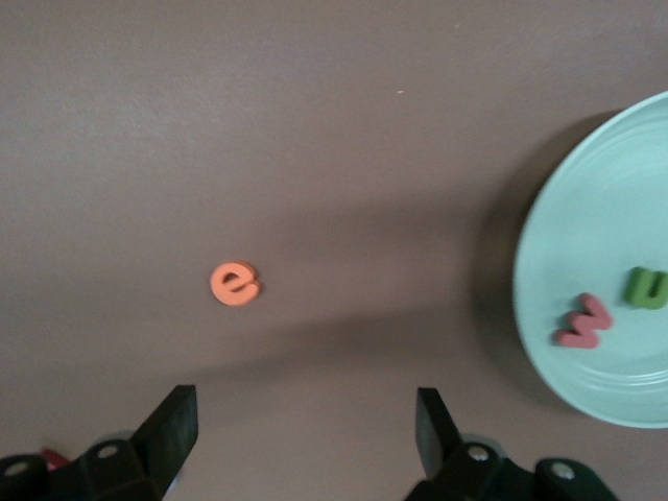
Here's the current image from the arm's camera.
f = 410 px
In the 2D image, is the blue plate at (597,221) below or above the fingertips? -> The blue plate at (597,221) appears above the fingertips in the 2D image.
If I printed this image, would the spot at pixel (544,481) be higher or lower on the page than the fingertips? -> In the image, the spot at pixel (544,481) appears lower than the fingertips.
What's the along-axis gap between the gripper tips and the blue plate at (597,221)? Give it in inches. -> Roughly 3.1 inches ahead of the tips.
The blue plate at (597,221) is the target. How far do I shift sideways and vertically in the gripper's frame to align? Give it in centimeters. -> The gripper should go 16.6 centimeters right and 6.9 centimeters up.
